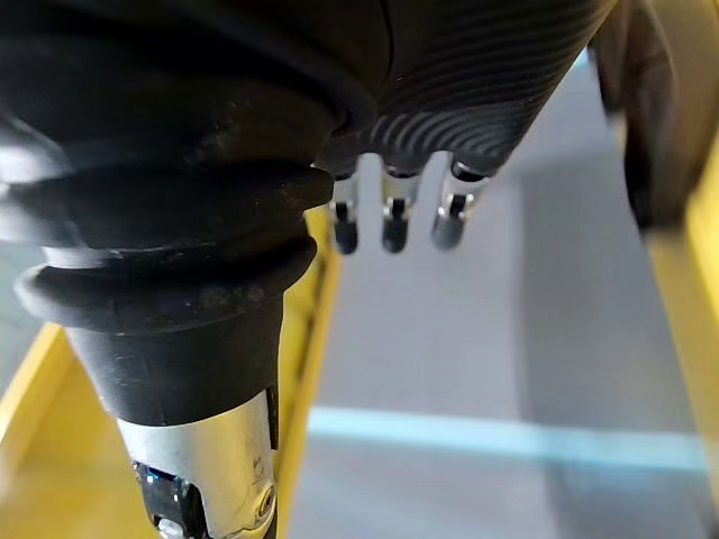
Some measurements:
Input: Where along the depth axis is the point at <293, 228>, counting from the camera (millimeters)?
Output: About 69 mm.
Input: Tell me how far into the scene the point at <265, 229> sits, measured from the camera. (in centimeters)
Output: About 6.3 cm.
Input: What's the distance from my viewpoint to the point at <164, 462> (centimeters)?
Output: About 7.6 cm.
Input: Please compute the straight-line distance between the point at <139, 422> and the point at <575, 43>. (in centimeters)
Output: About 12.0 cm.
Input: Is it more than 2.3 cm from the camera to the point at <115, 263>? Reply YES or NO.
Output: YES.
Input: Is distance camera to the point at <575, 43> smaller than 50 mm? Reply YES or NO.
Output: NO.
